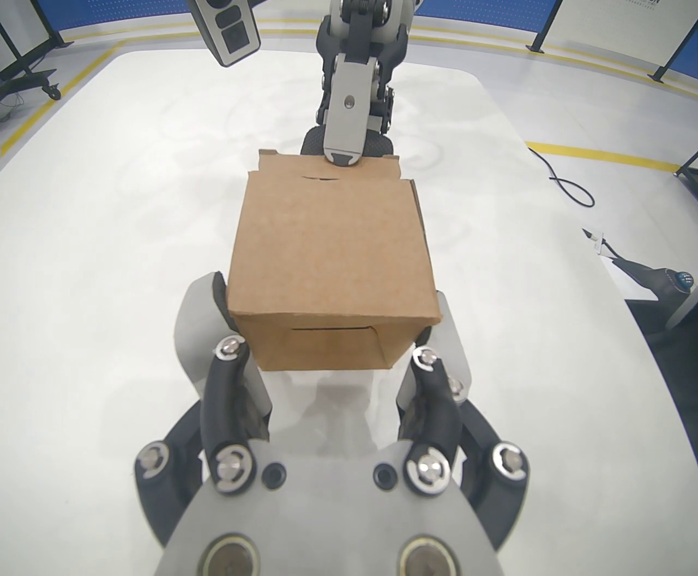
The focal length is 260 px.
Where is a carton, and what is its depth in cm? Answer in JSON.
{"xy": [332, 256], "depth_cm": 10.2}
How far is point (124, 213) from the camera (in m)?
0.21
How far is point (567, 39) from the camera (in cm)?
213.2
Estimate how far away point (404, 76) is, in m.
0.39
